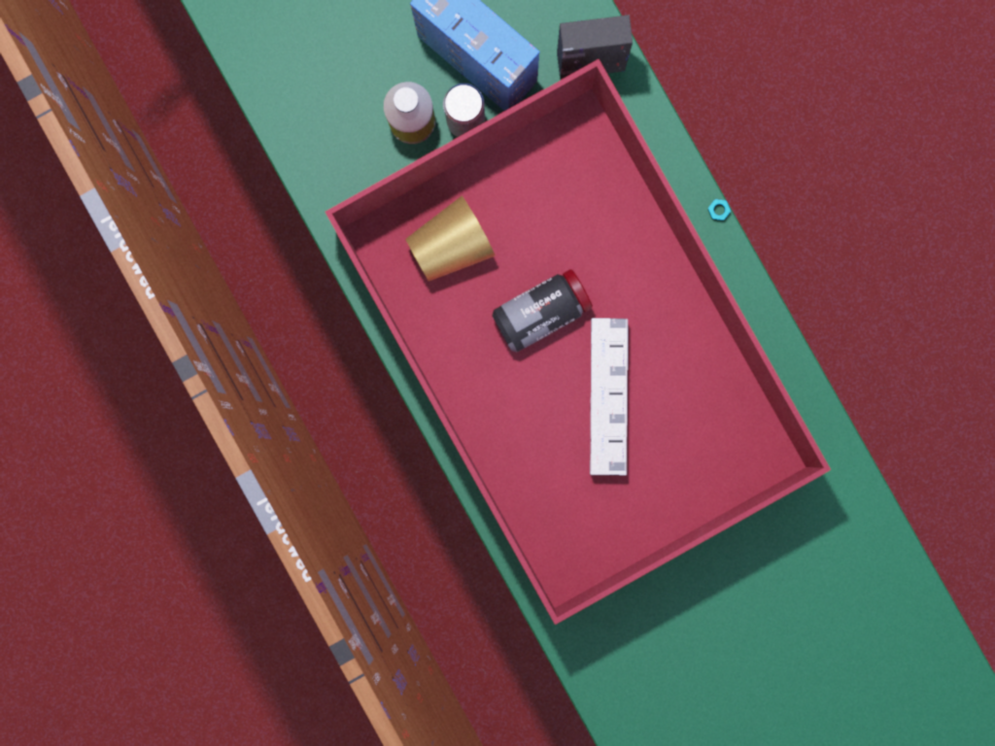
Judging by eye, the jar at (541,310) is 9.1ft from the camera.
The nut at (721,203) is at a depth of 9.3ft.
The Euclidean distance from the box at (608,396) to the can at (463,109) measures 1.4ft.
Measured point to point, the nut at (721,203) and the point at (667,379) are 0.8ft apart.
In this image, the depth of the can at (463,109) is roughly 8.9ft.
